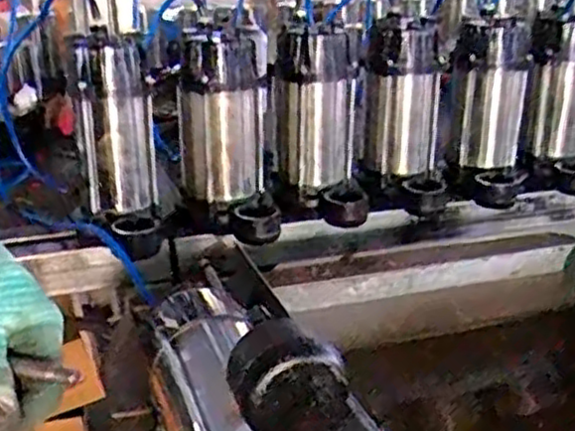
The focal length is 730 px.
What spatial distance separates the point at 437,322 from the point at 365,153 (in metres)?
0.236

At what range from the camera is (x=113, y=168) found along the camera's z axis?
0.835 metres

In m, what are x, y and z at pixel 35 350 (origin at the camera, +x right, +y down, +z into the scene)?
(-0.140, 0.075, 0.407)

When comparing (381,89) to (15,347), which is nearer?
(15,347)

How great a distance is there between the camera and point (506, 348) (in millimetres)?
946

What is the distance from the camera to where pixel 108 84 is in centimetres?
80.1

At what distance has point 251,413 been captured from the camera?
355 millimetres

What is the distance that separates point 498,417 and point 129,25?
2.565 feet

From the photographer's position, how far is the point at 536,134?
105.3cm

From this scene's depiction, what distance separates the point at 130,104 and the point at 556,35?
1.830 ft

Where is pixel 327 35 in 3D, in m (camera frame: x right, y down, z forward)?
(0.048, -0.216, 0.880)

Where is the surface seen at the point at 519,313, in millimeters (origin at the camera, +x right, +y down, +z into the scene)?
(282, 119, 896)

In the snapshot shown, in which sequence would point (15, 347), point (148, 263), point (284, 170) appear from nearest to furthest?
1. point (15, 347)
2. point (148, 263)
3. point (284, 170)

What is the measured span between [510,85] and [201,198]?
0.424 meters

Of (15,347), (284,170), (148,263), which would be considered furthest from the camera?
(284,170)

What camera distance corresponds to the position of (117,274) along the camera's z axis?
84.2 cm

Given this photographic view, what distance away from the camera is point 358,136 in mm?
946

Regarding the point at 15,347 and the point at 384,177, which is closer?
the point at 15,347

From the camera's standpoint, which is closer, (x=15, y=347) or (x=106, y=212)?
(x=15, y=347)

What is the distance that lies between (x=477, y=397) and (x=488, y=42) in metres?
0.463

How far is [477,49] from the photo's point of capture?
3.131 ft

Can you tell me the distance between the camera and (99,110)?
81.4cm

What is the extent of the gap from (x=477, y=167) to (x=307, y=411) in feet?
2.249
